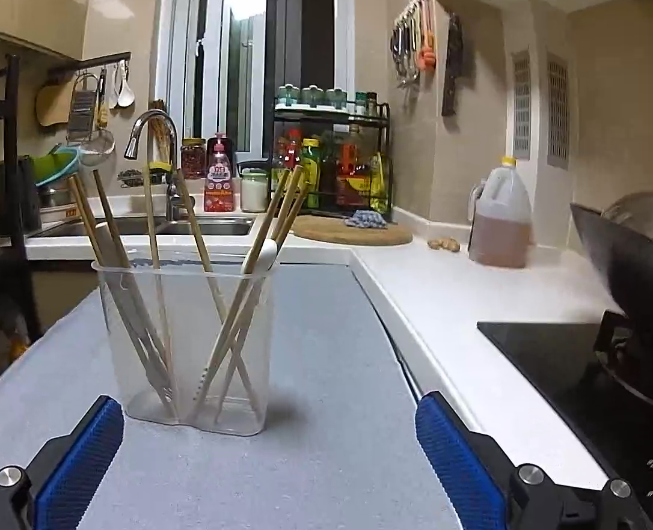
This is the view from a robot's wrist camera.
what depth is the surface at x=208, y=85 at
Maybe 1288 mm.
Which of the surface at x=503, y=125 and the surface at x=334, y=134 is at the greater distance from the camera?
Probably the surface at x=334, y=134.
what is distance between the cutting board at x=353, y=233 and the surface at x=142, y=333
Estimated: 667 mm.
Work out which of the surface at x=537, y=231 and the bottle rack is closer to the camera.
It looks like the surface at x=537, y=231 is nearer.
